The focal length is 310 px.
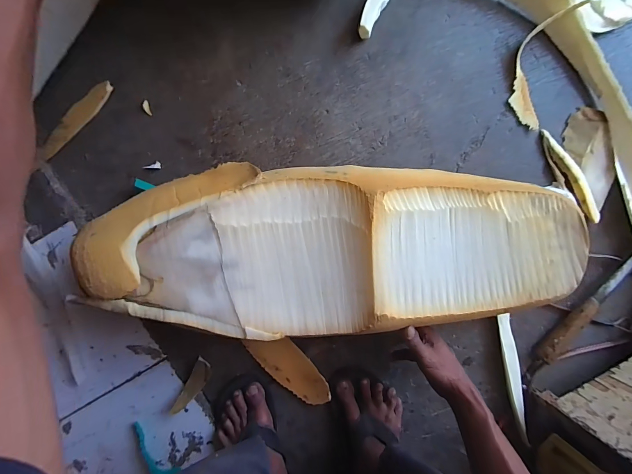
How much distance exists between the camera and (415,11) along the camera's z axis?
52.5 cm

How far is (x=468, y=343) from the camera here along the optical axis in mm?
588

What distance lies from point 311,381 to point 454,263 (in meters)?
0.337

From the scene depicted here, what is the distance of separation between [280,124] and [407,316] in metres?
0.380

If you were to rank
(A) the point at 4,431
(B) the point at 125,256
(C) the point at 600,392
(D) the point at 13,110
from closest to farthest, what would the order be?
(A) the point at 4,431 → (D) the point at 13,110 → (B) the point at 125,256 → (C) the point at 600,392

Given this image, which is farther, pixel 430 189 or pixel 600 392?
pixel 600 392

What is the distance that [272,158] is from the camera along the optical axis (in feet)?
1.782

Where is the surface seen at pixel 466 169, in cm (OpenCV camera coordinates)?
(27.0, -12.1, 55.1)

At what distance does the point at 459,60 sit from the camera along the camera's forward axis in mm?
538

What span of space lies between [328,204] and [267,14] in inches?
14.16

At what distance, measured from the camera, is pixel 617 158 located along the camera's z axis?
54.2 cm

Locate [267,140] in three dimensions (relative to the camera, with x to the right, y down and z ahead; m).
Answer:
(-0.086, -0.170, 0.541)

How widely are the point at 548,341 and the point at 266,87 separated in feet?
2.254

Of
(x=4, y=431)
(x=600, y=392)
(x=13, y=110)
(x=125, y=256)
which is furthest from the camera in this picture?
(x=600, y=392)

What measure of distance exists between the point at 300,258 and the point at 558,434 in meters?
0.601

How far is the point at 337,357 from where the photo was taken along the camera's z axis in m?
0.581

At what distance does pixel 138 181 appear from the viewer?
1.718 ft

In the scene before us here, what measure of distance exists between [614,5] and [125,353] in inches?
40.72

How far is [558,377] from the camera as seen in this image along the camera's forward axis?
0.573 m

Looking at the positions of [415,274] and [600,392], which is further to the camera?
[600,392]

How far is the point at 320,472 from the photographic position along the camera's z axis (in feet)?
1.890

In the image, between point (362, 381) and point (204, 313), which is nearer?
point (204, 313)

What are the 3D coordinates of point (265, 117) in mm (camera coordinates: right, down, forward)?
(-88, -209, 538)
